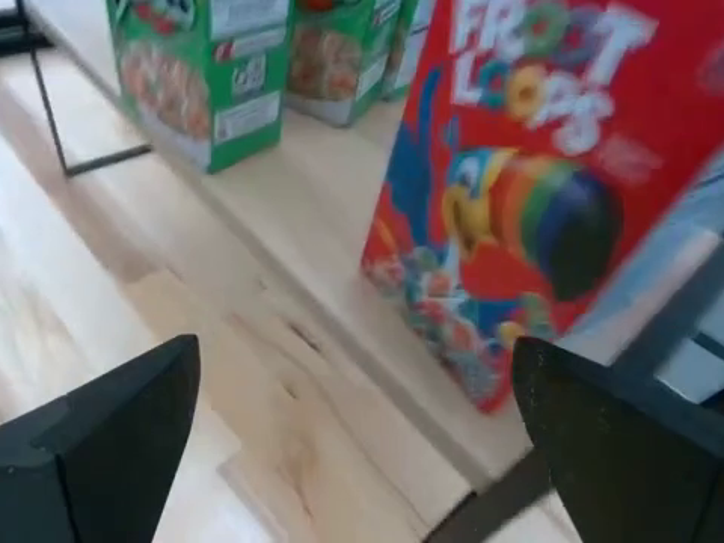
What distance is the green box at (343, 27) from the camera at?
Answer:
8.9 inches
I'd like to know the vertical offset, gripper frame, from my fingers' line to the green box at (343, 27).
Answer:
3.3 inches up
